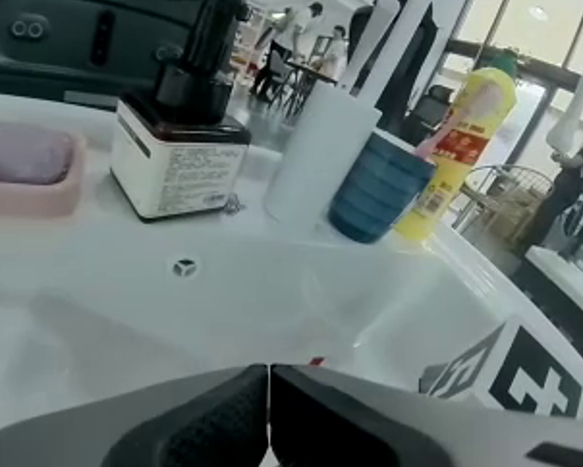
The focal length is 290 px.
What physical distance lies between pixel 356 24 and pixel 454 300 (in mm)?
1355

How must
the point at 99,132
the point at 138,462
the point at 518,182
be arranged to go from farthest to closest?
the point at 518,182
the point at 99,132
the point at 138,462

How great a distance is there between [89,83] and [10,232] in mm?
387

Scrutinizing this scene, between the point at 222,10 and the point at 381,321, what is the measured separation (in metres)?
0.35

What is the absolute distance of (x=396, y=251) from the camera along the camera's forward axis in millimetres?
295

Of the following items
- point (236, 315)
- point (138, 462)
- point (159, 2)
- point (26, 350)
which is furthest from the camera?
point (159, 2)

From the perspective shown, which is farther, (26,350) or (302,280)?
(302,280)

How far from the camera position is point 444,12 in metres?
4.70

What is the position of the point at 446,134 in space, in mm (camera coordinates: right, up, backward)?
(167, 104, -284)

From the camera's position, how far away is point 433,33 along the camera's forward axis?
0.92m

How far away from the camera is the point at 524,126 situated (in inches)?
155.59

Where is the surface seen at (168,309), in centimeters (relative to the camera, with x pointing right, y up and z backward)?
(-9.3, -5.9, -20.7)

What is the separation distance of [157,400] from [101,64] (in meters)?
0.51

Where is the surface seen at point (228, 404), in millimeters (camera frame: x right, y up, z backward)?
(-18, -50, -77)

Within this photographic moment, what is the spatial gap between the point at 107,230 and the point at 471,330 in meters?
0.34

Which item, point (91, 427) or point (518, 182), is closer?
point (91, 427)

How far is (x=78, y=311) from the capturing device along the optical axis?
167 millimetres

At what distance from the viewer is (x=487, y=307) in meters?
0.28

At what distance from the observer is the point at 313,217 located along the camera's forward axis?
0.799 feet

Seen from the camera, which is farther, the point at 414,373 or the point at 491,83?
the point at 414,373

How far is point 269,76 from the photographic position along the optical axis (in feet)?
12.41

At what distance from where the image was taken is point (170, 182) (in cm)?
15.3

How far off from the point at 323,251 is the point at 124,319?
0.17 m
